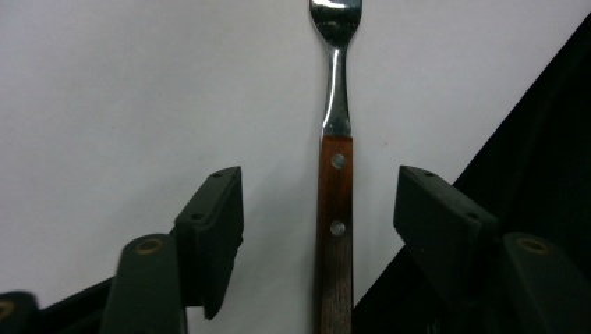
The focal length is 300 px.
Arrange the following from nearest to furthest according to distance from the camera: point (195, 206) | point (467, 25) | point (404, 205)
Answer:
point (195, 206)
point (404, 205)
point (467, 25)

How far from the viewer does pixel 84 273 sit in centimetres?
12.1

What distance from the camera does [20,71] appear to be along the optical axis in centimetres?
12.4

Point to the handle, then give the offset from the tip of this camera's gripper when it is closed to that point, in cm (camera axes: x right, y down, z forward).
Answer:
(336, 208), offset (0.5, 0.7, -0.9)

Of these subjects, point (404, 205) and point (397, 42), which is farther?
point (397, 42)

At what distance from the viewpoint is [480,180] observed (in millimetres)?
140

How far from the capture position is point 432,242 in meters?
0.081

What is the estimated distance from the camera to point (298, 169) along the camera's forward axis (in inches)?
5.17

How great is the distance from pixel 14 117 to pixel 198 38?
8.2 cm

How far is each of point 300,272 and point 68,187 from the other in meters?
0.102

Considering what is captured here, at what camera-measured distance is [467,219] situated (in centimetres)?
6.9

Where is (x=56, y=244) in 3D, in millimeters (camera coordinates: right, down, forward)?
(-97, 31, 121)

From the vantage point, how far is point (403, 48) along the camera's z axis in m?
0.138

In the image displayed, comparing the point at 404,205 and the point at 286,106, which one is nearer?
the point at 404,205

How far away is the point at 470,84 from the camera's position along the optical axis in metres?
0.140

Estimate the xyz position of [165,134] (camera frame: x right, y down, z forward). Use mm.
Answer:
(-55, -14, 128)

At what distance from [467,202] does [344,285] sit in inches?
1.86

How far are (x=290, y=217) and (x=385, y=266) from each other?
47 millimetres
